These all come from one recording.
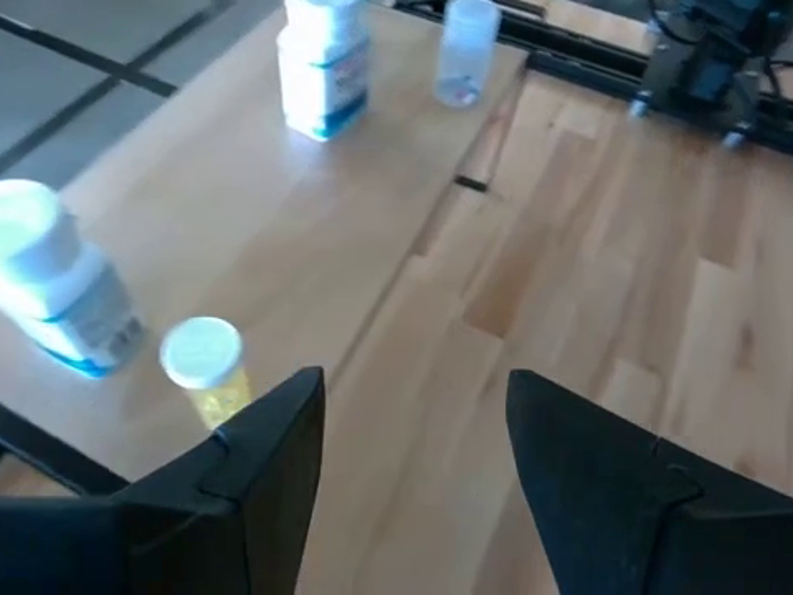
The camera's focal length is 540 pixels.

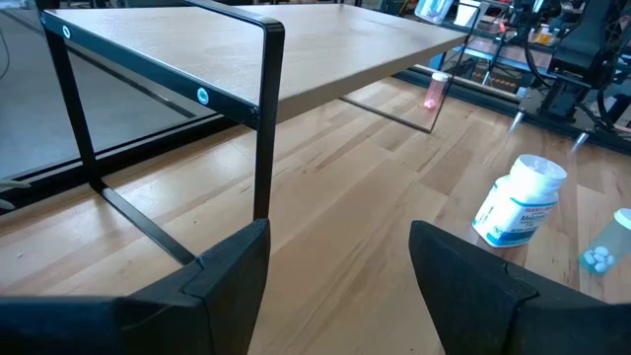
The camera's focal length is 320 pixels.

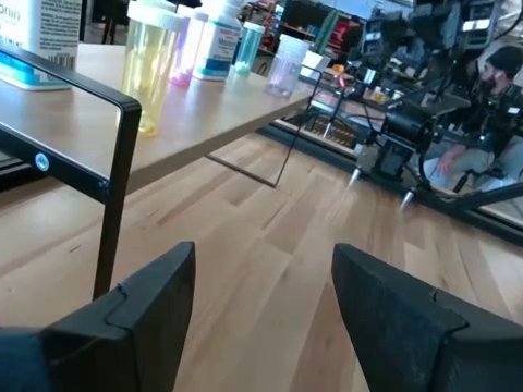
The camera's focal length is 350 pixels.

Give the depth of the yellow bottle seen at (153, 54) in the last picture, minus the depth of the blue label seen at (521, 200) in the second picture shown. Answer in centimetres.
-10.8 cm

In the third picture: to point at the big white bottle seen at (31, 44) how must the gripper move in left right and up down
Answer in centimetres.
Left 11.8 cm, up 6.9 cm

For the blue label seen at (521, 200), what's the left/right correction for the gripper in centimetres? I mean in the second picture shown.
Right 16.3 cm

